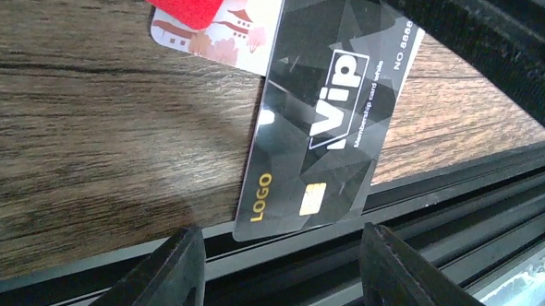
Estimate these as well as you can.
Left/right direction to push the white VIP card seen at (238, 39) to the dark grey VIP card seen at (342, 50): right.
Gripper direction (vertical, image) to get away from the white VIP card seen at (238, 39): down.
